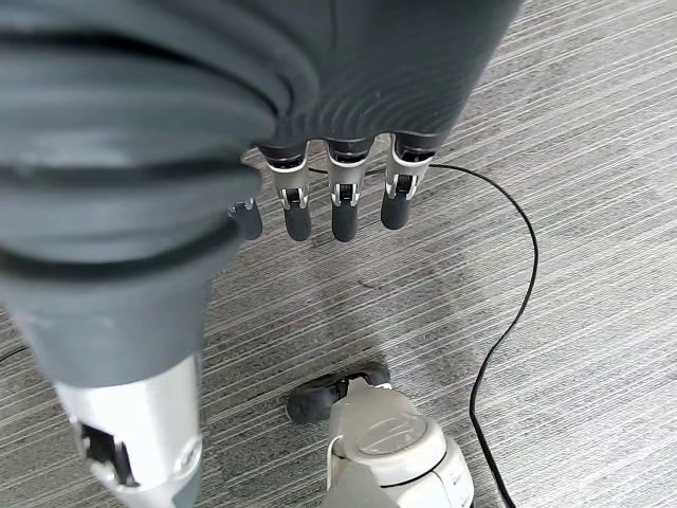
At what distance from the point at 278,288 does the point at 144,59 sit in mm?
564

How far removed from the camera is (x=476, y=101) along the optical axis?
1.972ft

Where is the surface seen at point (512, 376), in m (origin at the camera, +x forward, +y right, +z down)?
(0.560, 0.318, 0.177)

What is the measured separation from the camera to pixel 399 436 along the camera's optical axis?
28.6 centimetres

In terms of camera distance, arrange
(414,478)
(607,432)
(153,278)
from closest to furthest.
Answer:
(153,278), (414,478), (607,432)

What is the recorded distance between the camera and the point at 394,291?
1.915ft

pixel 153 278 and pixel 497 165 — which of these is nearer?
pixel 153 278

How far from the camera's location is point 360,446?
0.291 metres

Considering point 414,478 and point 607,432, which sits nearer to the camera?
point 414,478

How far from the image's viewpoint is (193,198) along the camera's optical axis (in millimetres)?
48

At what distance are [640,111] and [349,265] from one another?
1.906 ft

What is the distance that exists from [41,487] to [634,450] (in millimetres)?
1010

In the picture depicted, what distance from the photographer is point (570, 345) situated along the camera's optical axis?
556 mm

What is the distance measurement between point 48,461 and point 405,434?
0.661 meters

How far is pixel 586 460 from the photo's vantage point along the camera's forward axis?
54.0cm

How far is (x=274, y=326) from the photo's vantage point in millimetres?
590

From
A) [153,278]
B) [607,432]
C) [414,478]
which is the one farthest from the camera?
[607,432]

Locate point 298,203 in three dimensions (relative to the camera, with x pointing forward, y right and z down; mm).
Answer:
(166, -12, -33)

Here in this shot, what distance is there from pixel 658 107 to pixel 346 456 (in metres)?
0.786

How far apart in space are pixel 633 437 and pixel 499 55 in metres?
0.693

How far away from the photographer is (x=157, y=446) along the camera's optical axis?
0.071m

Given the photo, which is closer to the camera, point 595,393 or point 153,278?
point 153,278

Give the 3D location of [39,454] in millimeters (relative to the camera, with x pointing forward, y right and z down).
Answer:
(586, -502, 326)
